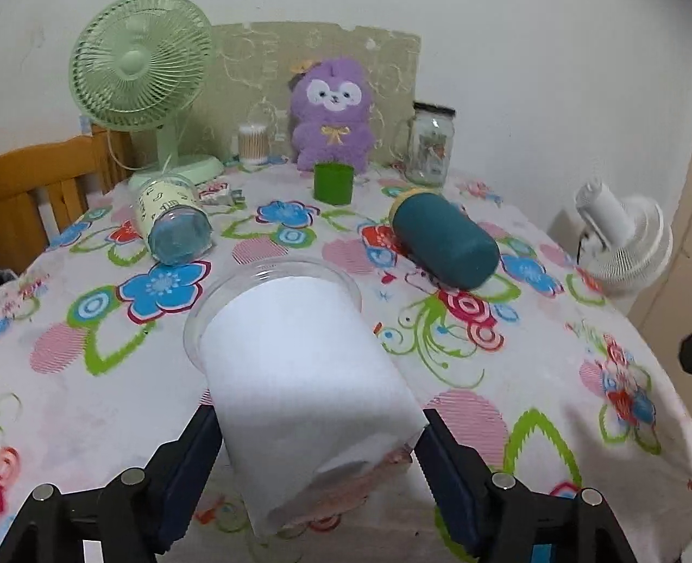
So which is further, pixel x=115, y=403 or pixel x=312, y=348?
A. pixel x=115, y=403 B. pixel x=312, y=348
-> A. pixel x=115, y=403
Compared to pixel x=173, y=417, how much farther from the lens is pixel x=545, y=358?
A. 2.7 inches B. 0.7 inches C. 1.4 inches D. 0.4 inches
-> A. 2.7 inches
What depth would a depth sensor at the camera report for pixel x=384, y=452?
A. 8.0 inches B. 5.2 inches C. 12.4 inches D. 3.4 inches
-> D. 3.4 inches
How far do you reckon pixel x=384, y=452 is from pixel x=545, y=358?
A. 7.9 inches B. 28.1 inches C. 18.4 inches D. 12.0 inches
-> A. 7.9 inches
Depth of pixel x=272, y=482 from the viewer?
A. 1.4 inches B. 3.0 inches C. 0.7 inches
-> B. 3.0 inches
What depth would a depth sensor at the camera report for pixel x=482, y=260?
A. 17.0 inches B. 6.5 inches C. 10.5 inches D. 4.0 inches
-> C. 10.5 inches
